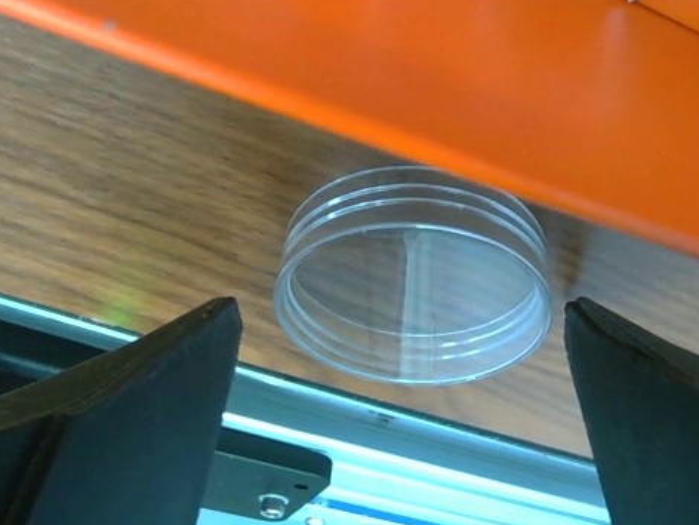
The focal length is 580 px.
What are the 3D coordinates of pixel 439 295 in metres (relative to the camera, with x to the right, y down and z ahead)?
(0.024, 0.009, 0.152)

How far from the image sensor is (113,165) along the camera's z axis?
13.2cm

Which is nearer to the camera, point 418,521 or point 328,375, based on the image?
point 328,375

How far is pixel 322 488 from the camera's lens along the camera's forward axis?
0.246 metres

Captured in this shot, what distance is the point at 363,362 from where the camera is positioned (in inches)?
6.54

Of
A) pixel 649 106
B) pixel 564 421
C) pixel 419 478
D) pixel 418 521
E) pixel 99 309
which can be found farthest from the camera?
pixel 418 521

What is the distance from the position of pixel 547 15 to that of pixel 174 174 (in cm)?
9.1

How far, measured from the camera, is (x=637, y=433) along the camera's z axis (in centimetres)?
9.9

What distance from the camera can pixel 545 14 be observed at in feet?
0.221

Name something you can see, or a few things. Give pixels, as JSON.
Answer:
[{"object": "clear lid", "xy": [413, 275]}, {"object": "orange tray", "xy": [363, 37]}]

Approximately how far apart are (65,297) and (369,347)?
8.9 centimetres

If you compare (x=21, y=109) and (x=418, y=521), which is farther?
(x=418, y=521)

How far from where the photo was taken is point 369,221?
119 millimetres

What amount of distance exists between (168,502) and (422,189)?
0.251 ft

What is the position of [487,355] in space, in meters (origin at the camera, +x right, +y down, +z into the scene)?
(0.038, 0.025, 0.156)

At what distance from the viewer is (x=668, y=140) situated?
57 mm

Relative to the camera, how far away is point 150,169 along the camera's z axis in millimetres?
132

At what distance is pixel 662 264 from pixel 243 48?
5.07 inches
